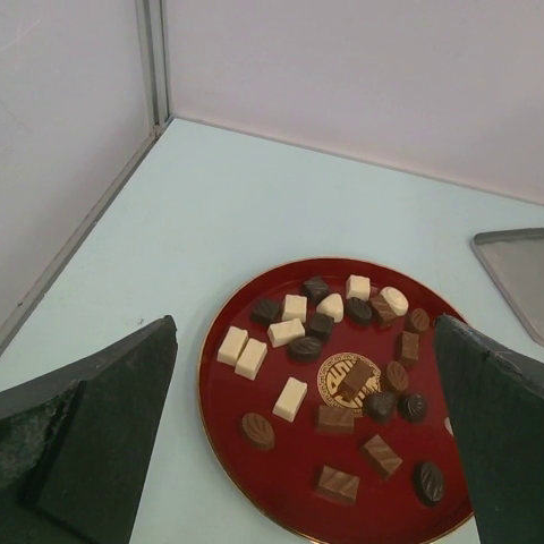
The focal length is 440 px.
1. To avoid a collision with the white block located at [288, 402], should the gripper sidestep left or right?
right
2. Is the claw currently positioned right of the chocolate located at [379, 453]?
no
3. Horizontal direction for moving the red plate located at [278, 476] to the chocolate located at [379, 453]? (left/right)
right
